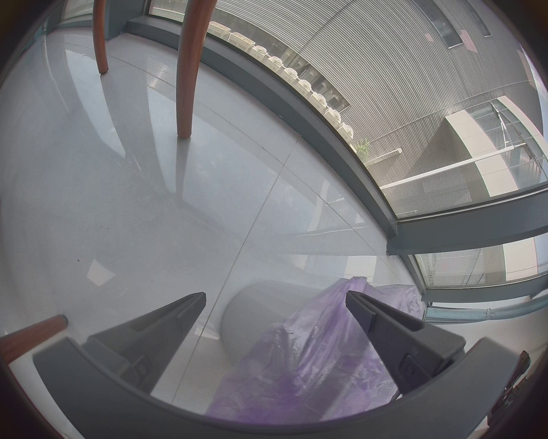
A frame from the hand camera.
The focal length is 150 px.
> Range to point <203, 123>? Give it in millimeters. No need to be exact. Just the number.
256
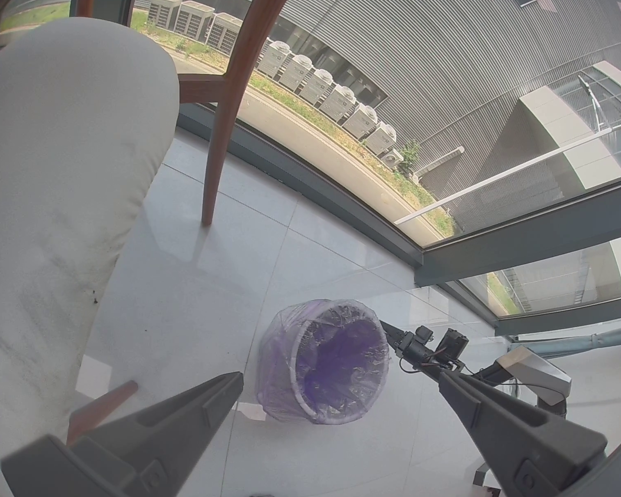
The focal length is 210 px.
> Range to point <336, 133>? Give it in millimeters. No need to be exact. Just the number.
558
